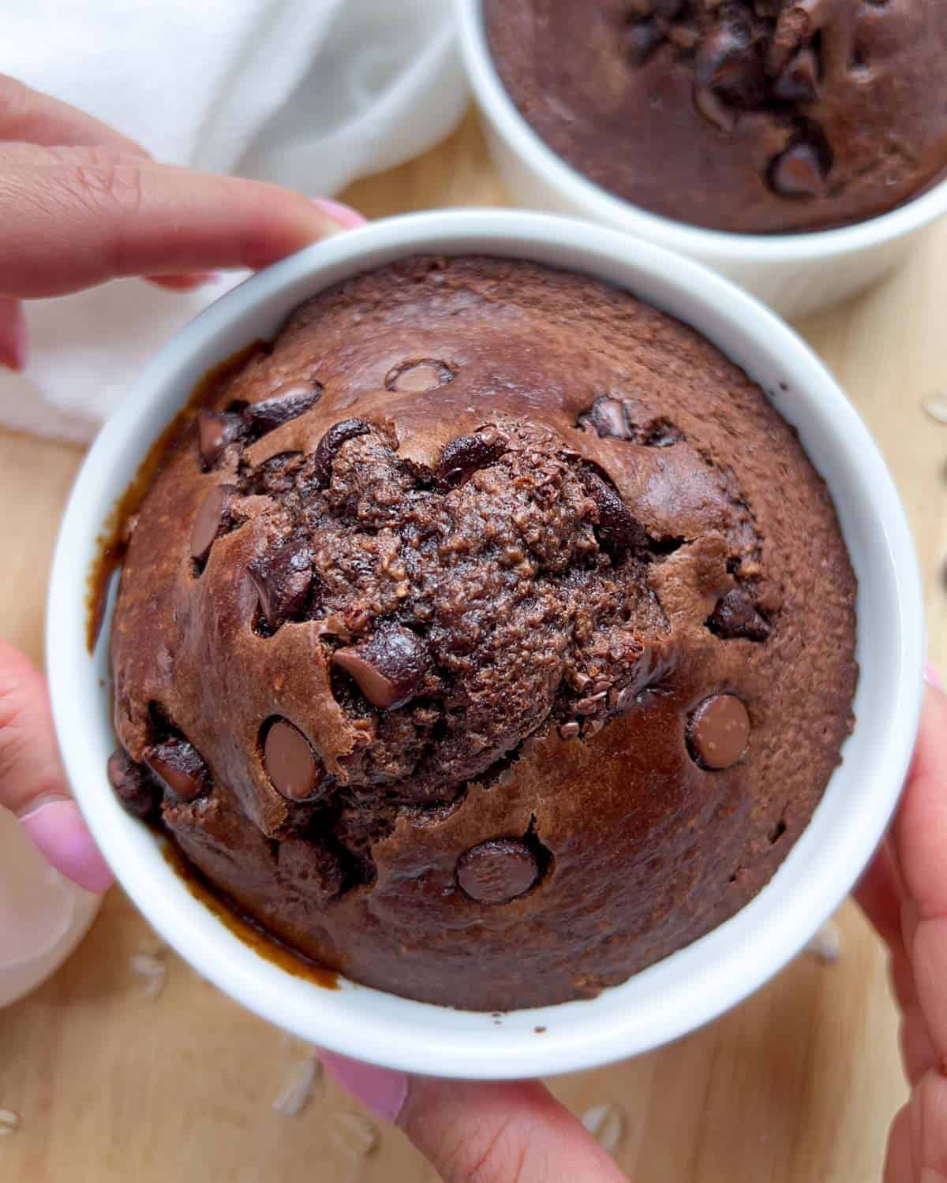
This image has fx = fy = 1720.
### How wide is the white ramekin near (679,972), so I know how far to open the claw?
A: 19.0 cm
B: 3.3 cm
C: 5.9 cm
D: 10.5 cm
D

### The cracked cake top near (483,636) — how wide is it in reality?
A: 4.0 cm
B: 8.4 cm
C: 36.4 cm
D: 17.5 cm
B

